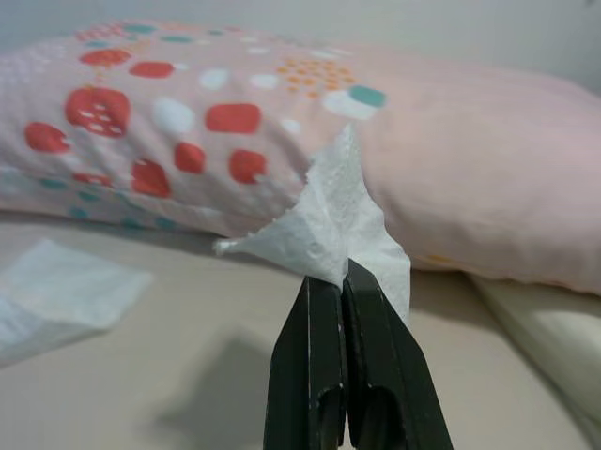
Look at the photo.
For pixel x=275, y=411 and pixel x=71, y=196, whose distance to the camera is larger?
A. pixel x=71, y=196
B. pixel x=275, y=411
A.
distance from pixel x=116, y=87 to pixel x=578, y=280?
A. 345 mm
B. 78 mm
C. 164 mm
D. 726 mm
A.
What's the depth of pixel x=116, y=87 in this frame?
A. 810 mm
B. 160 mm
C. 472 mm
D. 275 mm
D.
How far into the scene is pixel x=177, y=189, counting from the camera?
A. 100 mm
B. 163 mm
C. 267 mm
C.
